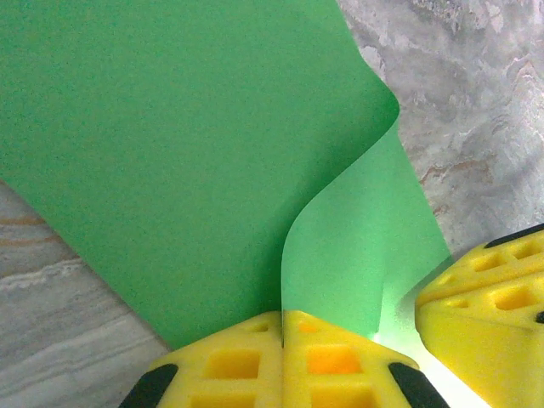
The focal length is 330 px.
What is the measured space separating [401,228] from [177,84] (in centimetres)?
9.0

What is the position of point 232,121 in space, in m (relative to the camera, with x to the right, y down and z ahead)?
(-0.011, -0.021, 0.085)

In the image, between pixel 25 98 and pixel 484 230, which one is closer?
pixel 25 98

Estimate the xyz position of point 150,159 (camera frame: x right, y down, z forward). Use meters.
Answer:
(-0.028, -0.010, 0.074)

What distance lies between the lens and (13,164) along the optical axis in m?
0.06

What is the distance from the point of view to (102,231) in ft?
0.23

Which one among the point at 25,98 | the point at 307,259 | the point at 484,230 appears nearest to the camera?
the point at 25,98

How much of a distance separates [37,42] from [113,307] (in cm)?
5.5

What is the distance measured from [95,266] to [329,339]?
5.2cm

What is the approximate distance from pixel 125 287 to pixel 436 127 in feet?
0.41

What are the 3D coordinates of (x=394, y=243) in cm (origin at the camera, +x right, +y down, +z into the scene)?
(4.3, 1.4, 12.0)

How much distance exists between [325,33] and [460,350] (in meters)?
0.10

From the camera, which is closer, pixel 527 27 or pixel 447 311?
pixel 447 311

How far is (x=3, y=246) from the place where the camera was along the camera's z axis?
6.2 cm

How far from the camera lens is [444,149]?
136 millimetres

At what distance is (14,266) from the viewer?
6.3 cm

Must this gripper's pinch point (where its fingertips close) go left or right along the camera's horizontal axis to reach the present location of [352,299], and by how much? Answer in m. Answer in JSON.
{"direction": "right", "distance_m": 0.023}

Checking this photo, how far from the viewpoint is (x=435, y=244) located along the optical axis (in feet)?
0.44

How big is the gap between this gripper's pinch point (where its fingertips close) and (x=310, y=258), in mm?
22

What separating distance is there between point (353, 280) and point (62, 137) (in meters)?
0.09

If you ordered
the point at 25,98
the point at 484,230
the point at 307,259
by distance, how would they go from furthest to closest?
the point at 484,230 → the point at 307,259 → the point at 25,98

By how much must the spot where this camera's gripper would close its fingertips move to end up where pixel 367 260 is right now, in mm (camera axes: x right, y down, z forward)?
(29, -16, 17)

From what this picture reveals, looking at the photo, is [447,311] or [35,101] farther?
[447,311]

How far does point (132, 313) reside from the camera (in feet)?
0.24

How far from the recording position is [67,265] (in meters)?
0.07

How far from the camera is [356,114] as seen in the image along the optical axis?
0.350 ft

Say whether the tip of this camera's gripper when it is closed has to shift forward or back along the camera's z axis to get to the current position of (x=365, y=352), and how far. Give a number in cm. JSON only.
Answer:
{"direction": "back", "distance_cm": 2.6}
